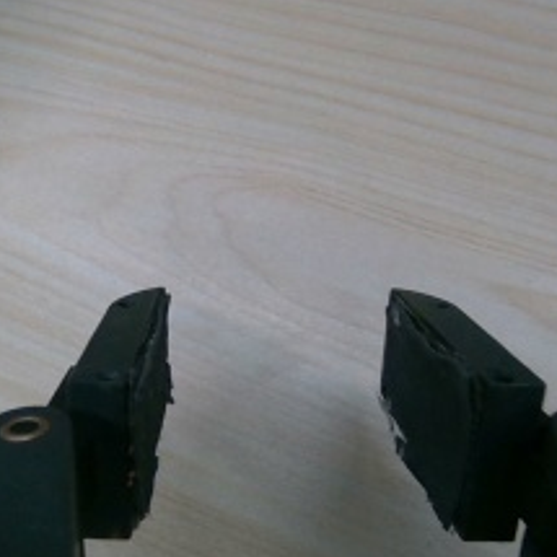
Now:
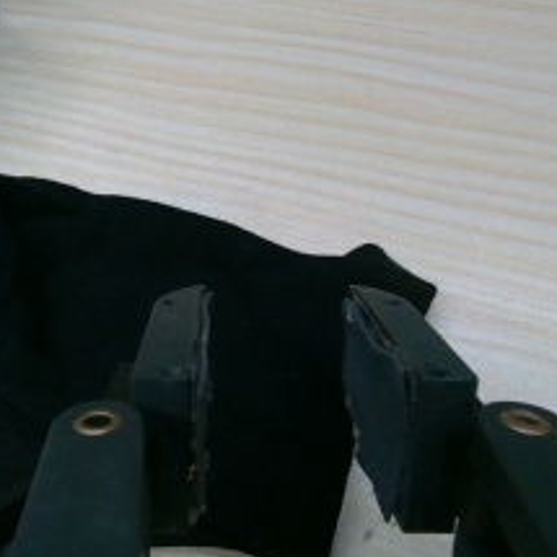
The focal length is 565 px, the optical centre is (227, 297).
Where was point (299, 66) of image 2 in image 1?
out of view
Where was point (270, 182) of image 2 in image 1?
[355, 106]
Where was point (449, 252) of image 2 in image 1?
out of view
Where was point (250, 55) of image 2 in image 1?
out of view
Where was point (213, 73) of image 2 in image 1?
out of view
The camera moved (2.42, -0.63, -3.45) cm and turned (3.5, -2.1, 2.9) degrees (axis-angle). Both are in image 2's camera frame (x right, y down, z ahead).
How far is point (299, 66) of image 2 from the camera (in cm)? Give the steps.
Match in image 1: out of view, so can't triangulate
Depth ≈ 22.0 cm
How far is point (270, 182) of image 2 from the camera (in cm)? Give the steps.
Match in image 1: (355, 106)
Lens distortion: small
With the camera's turn undone = (355, 106) rotated by (-3.5, 2.1, -2.9) degrees = (365, 136)
Parallax in x = 365 - 270 = 95 px
Pixels from centre = 365 - 227 = 138 px
Depth = (focal length × move right - pixels from centre × move ahead) / parallax = (565 × 2.42 - 138 × (-3.45)) / 95 = (1367.3 - (-476.1)) / 95 = 1843.4 / 95 = 19.4 cm
